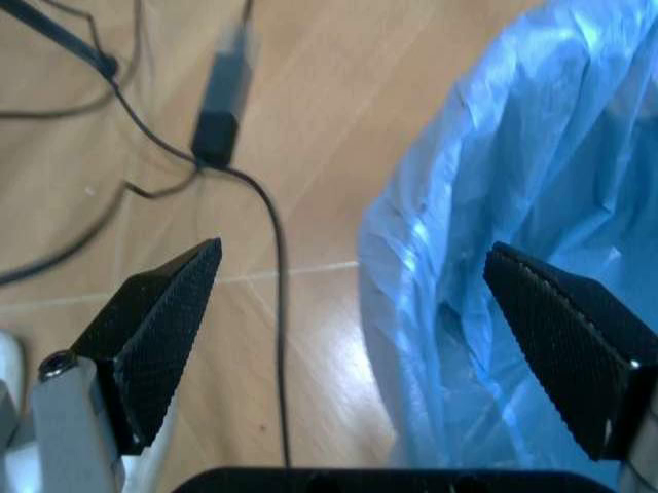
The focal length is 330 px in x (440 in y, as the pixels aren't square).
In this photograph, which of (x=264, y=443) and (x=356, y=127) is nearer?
(x=264, y=443)

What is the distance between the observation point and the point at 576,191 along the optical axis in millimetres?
215

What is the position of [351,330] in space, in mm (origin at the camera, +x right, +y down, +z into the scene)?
(28, 73, 383)

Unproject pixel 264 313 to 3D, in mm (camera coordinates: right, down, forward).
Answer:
(-77, 63, 410)

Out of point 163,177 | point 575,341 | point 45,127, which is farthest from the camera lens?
point 45,127

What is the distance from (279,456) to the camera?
0.37 meters

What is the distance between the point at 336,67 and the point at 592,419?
0.46m

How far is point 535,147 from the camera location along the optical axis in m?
0.18

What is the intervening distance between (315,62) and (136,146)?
11.81 inches

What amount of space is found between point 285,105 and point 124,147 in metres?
0.27

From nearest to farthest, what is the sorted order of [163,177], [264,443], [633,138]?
[633,138] < [264,443] < [163,177]

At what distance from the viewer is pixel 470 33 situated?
1.467ft

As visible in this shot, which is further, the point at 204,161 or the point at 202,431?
the point at 204,161

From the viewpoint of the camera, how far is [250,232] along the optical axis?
0.44m

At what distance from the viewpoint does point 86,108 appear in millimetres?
572

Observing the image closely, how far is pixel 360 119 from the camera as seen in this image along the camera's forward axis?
45.0 centimetres

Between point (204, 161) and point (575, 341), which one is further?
point (204, 161)

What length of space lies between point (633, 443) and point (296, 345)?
0.34 m

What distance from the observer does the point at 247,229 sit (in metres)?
0.44

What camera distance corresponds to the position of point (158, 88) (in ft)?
1.79

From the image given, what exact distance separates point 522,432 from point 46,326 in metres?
0.61

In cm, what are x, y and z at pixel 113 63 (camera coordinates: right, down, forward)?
(-37.1, -23.8, 57.2)

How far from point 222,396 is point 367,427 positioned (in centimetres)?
17.3
